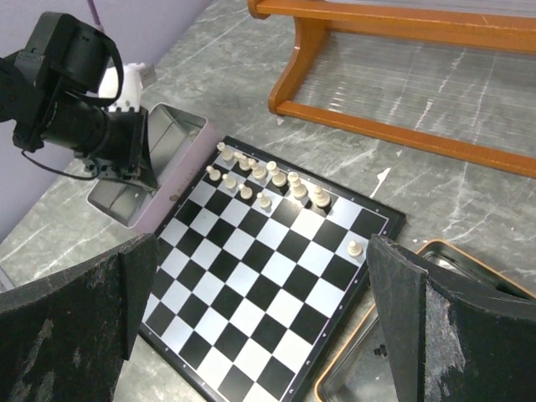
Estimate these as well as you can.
Prompt: Which would be closer to the fingertips, the white pawn @ (213, 172) or the metal tray @ (356, 378)?
Response: The metal tray

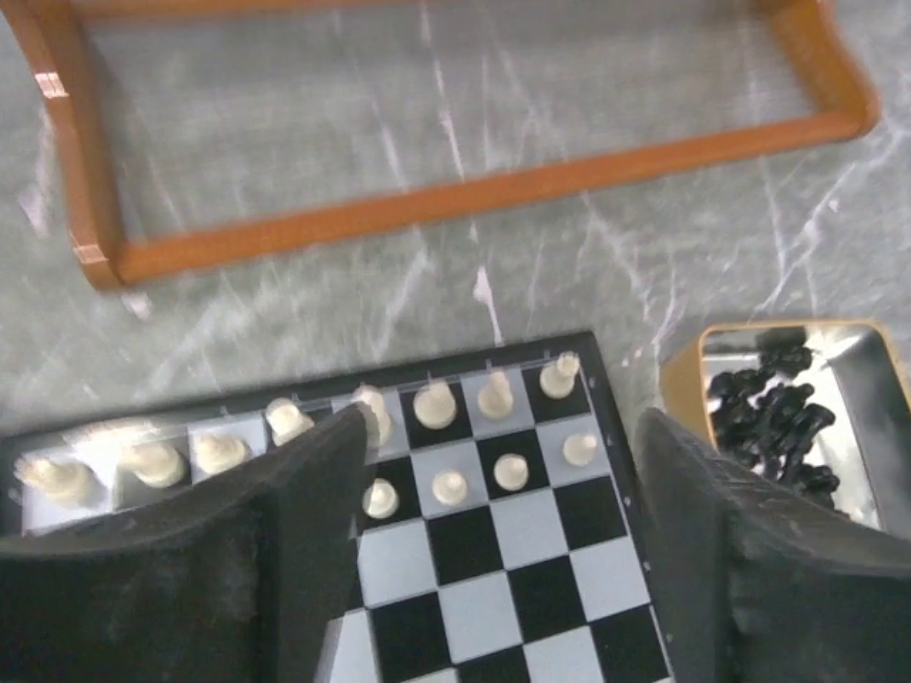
Prompt: Which would be closer to the fingertips, the board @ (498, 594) or the tan tray @ (121, 259)?
Response: The board

